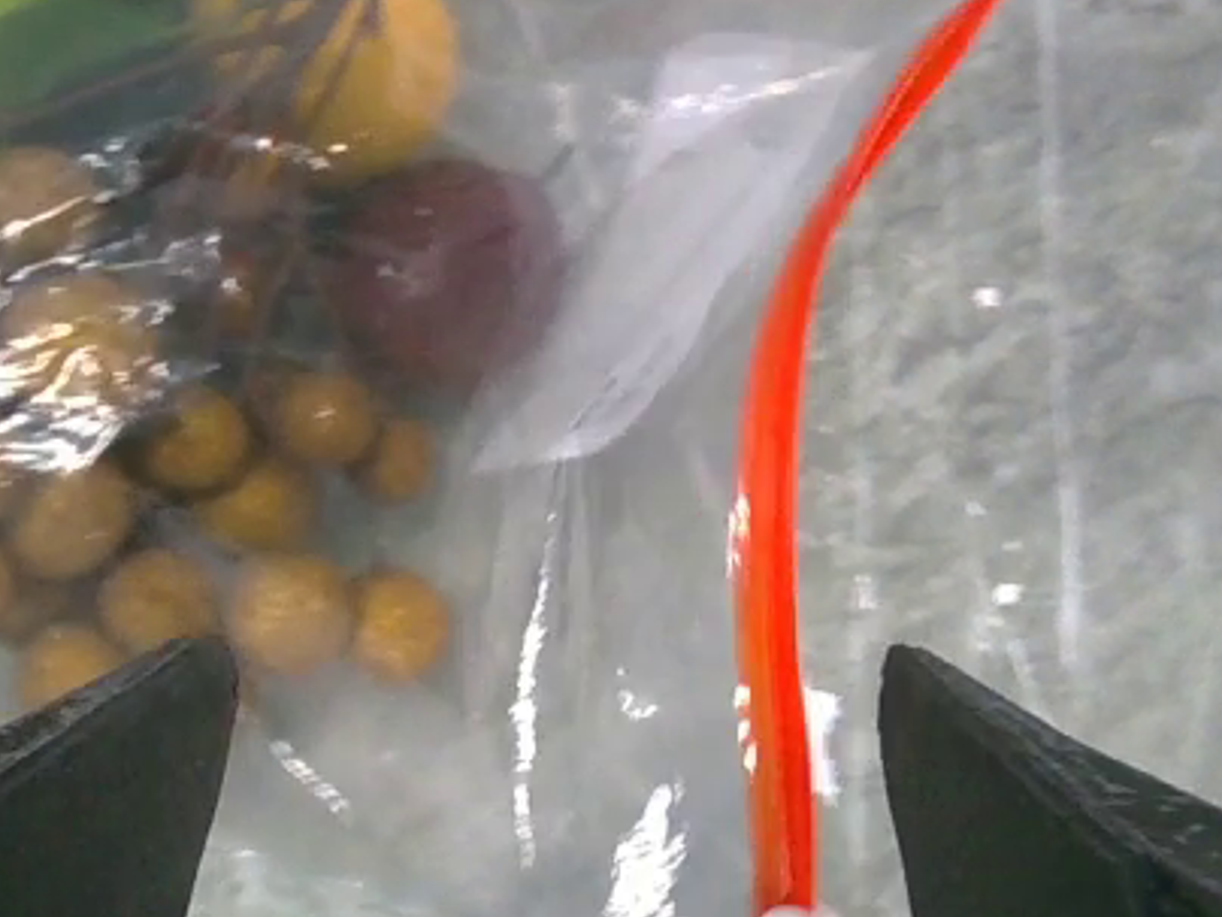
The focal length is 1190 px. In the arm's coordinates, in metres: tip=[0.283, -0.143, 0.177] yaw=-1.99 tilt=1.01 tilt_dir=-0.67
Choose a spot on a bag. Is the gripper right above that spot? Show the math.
Bag: pixel (548, 488)
Where the gripper would land: (407, 658)
Error right in the picture ≈ 0.046 m
Error up in the picture ≈ 0.045 m
Picture right, in the arm's axes = (cos(yaw), sin(yaw)) = (cos(-1.99), sin(-1.99)) = (-0.407, -0.913)
Picture up, in the arm's axes = (-sin(yaw), cos(yaw)) = (0.913, -0.407)
Move = error right · picture right + error up · picture up = 0.046 · (-0.407, -0.913) + 0.045 · (0.913, -0.407) = (0.022, -0.060) m
New position = tip + move = (0.283, -0.143) + (0.022, -0.060) = (0.305, -0.203) m
Length of the move = √(0.022² + (-0.060)²) = 0.064 m
Lined up (within 0.02 m)? 0.064 ≥ 0.02, so no
